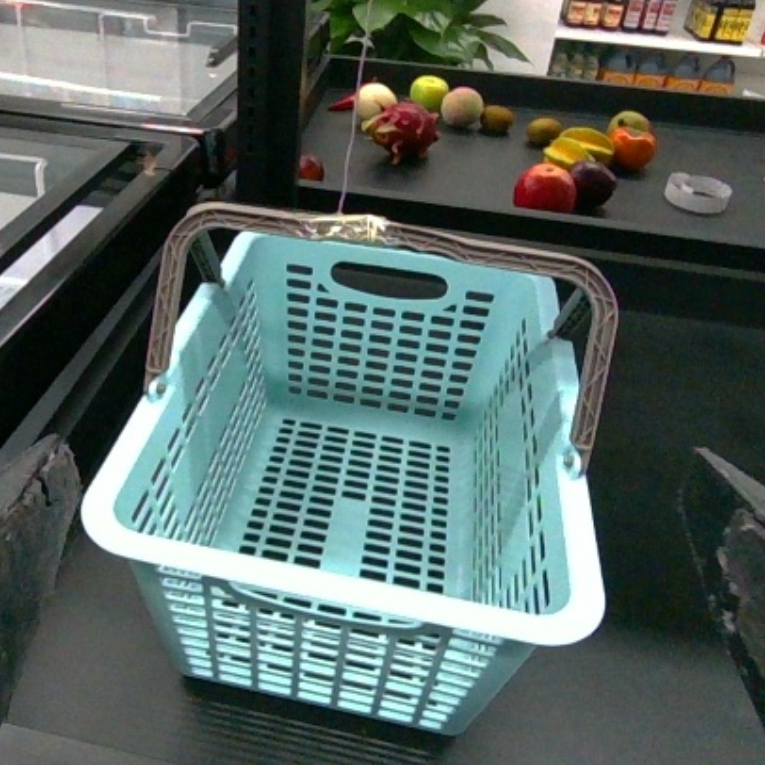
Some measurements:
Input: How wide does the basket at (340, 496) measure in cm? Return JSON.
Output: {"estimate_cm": 28.7}
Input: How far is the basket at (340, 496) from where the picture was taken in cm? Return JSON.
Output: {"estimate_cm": 69.5}
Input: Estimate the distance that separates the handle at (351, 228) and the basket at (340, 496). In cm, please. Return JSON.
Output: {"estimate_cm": 31.7}
